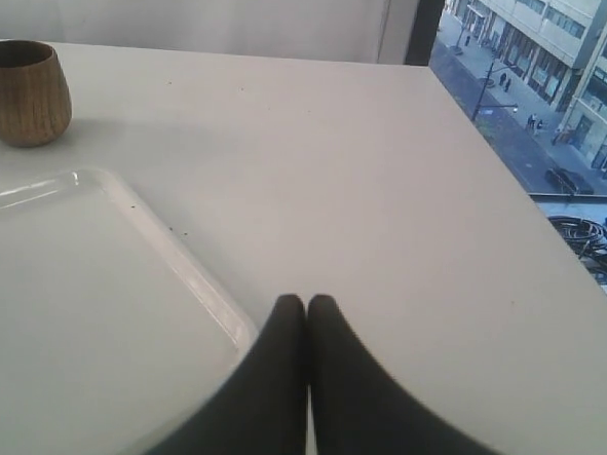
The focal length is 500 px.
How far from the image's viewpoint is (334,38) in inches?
27.99

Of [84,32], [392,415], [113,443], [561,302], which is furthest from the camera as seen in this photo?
[84,32]

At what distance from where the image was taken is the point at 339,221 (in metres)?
0.368

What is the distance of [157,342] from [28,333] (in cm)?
6.6

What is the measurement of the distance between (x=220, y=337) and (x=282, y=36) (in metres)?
0.541

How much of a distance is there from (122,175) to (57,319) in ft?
0.473

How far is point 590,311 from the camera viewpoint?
323mm

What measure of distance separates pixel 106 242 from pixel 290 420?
278 mm

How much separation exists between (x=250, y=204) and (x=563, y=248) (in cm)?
23.1

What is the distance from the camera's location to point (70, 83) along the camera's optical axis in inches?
19.70

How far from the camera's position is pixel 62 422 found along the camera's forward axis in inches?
8.89

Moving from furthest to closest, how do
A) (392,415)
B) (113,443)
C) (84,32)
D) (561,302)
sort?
(84,32)
(561,302)
(113,443)
(392,415)

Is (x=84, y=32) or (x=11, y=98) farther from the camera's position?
(x=84, y=32)

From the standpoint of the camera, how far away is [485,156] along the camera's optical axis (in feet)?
1.563

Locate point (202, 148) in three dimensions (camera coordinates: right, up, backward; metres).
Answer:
(-0.085, 0.068, -0.428)

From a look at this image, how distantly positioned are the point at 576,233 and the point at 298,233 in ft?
3.431

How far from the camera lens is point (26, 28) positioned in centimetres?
66.4

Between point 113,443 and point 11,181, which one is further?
point 11,181

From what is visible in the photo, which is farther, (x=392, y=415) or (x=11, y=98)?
(x=11, y=98)

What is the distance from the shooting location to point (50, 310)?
0.273 m

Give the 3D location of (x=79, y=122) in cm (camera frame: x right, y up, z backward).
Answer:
(-19.5, 9.2, -43.8)

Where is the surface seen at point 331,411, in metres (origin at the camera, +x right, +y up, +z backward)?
(0.004, -0.027, -0.074)

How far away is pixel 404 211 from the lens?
388 millimetres
